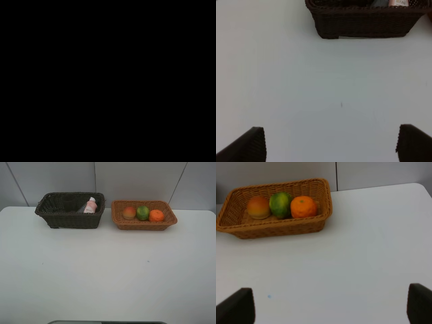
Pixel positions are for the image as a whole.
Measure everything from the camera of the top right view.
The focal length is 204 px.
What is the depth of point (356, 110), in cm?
40.0
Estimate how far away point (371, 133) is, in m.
0.372
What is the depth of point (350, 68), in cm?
46.7
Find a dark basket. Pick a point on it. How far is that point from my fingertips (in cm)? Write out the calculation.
Where the fingertips would meet: pixel (331, 131), depth ≈ 12.4 cm
Dark basket: pixel (364, 23), depth ≈ 48.6 cm
Forward = object depth - fingertip depth = 48.6 - 12.4 = 36.2 cm
Right of the fingertips ≈ 8.9 cm
Down from the fingertips ≈ -16.8 cm
Total distance = √(forward² + right² + down²) = √(36.2² + 8.9² + (-16.8)²) = 40.9 cm
